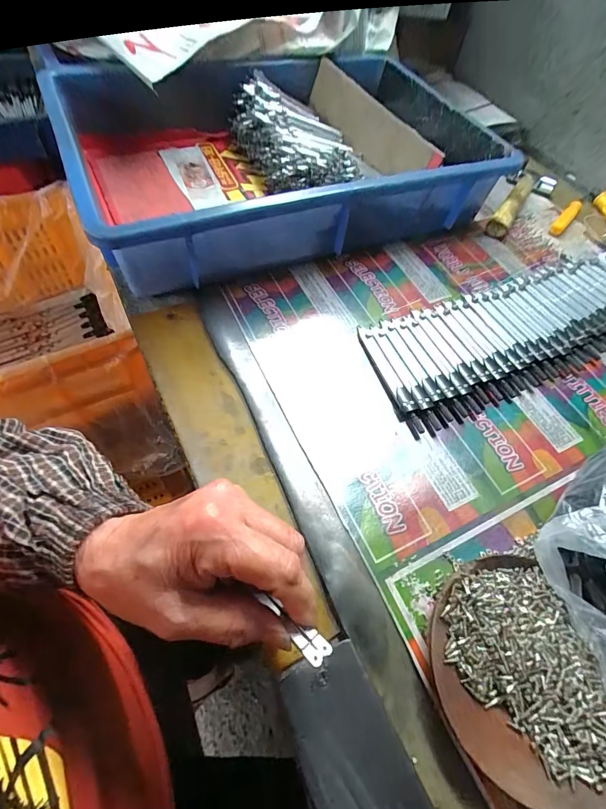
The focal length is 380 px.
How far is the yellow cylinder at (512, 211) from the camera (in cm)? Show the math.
Edge pixels: (532, 177), (490, 237)
True span ≈ 9.1 cm
Span in the image = sqrt((532 - 490)^2 + (237 - 177)^2) = 73 px
Distance from the camera = focal length * true span / span in the image = 380 * 9.1 / 73 = 47.4 cm
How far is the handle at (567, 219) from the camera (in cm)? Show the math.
Edge pixels: (580, 201), (551, 235)
True span ≈ 5.7 cm
Span in the image = sqrt((580 - 551)^2 + (235 - 201)^2) = 45 px
Distance from the camera = focal length * true span / span in the image = 380 * 5.7 / 45 = 48.1 cm
